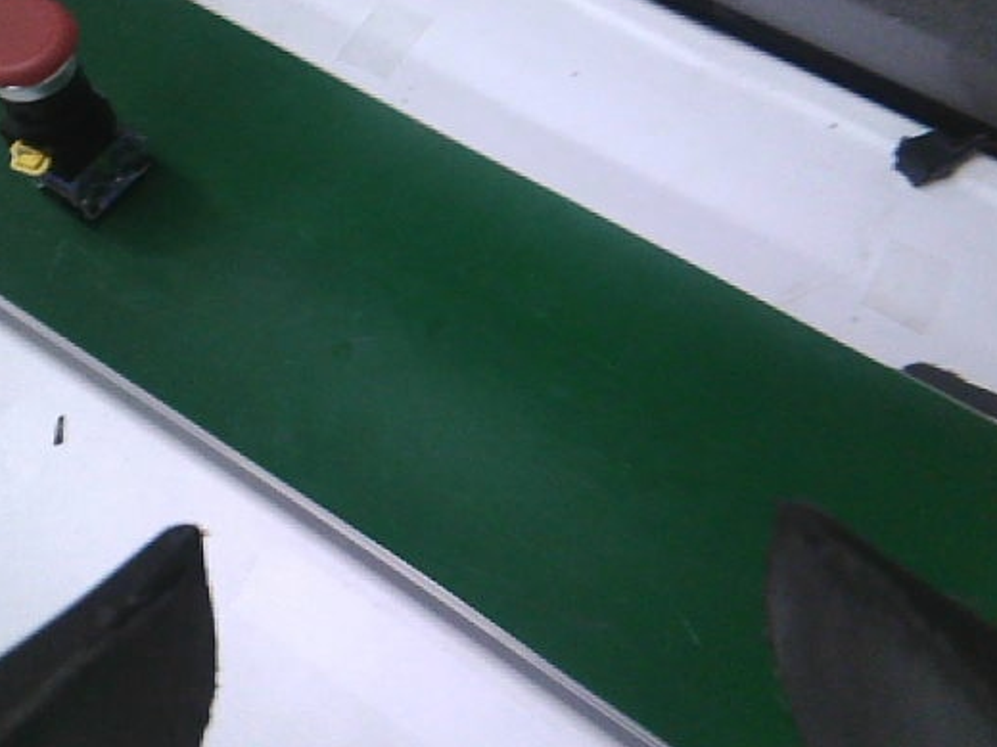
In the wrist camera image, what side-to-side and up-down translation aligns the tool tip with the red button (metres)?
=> About 0.148 m left and 0.052 m up.
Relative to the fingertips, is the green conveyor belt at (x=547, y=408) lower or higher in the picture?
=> In the picture, the green conveyor belt at (x=547, y=408) appears higher than the fingertips.
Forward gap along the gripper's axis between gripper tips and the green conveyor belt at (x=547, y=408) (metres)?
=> Approx. 0.192 m.
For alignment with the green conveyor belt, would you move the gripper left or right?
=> Going by the photo, right.
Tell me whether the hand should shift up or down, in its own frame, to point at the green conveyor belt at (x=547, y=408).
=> Shift down.
